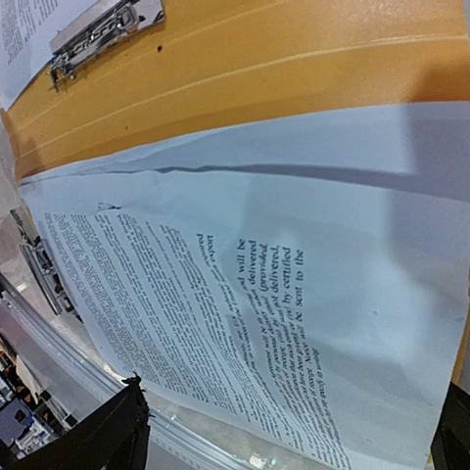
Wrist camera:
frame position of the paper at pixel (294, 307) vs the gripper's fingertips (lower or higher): higher
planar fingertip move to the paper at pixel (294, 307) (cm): 0.3 right and 0.1 up
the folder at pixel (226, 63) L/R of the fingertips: left
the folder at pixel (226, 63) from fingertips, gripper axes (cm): 2.2 left, 9.8 up and 6.5 forward
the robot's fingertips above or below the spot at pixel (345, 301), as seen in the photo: below
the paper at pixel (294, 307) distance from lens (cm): 13.9
